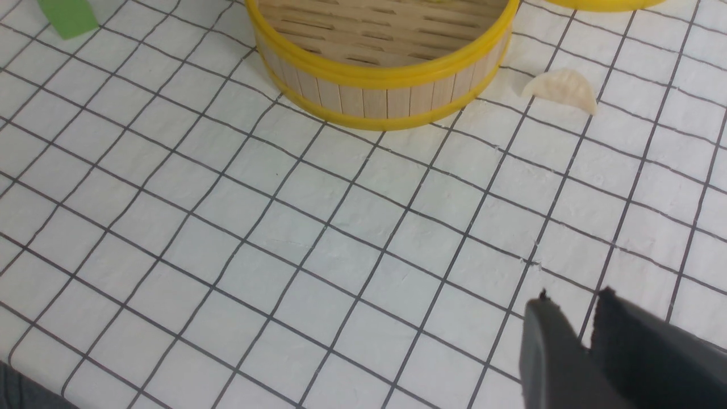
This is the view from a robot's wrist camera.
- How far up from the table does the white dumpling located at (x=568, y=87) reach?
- Its top is 0.027 meters up.
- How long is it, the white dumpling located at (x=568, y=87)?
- Roughly 0.050 meters at its longest.
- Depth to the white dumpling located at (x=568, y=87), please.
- I'd say 0.411 meters.
